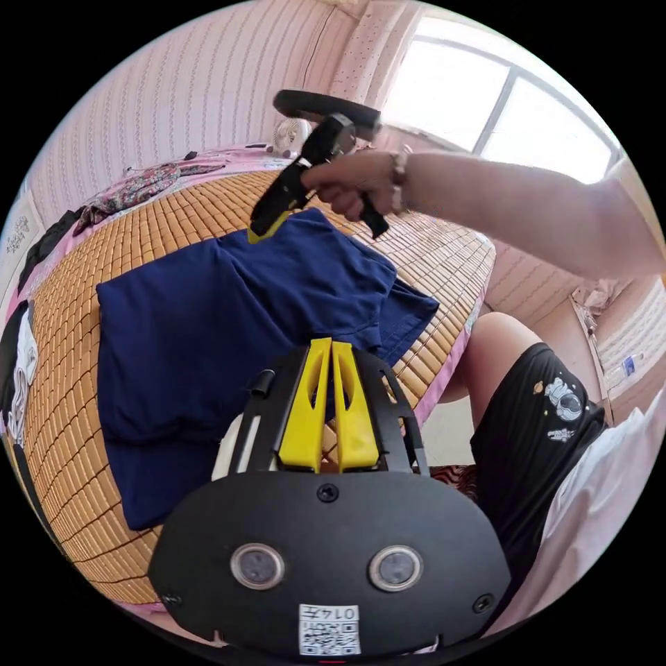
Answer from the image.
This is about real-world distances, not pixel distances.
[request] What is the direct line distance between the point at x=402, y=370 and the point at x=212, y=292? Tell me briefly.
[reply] Approximately 255 millimeters.
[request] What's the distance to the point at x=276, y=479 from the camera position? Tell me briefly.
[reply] 47 millimeters.
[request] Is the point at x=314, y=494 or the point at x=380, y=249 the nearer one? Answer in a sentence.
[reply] The point at x=314, y=494 is closest.
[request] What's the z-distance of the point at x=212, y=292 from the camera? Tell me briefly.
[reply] Estimated at 214 millimeters.
